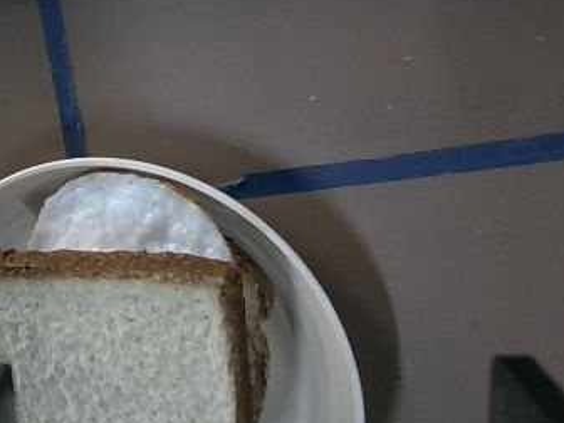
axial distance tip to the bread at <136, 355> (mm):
116
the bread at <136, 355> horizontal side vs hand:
left
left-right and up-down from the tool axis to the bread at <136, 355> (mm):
31 left, 49 down
